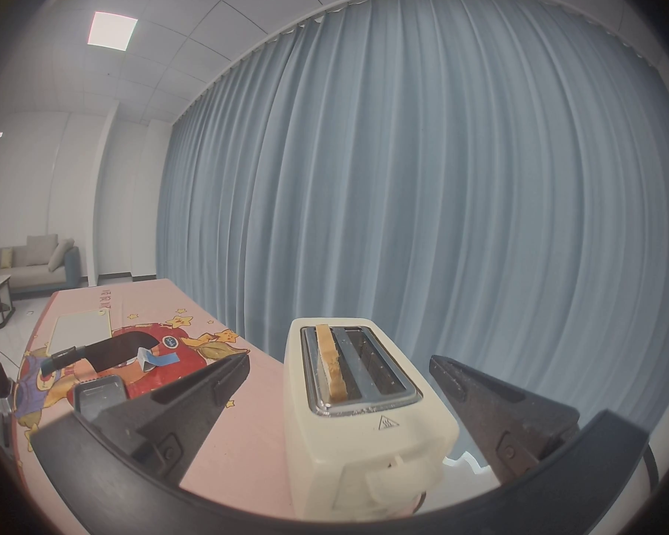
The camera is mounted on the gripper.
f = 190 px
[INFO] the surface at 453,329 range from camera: 26.6 inches.
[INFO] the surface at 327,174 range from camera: 33.8 inches.
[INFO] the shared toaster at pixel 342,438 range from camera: 3.9 inches.
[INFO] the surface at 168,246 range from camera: 86.9 inches.
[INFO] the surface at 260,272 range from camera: 44.7 inches.
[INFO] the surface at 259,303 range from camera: 46.0 inches.
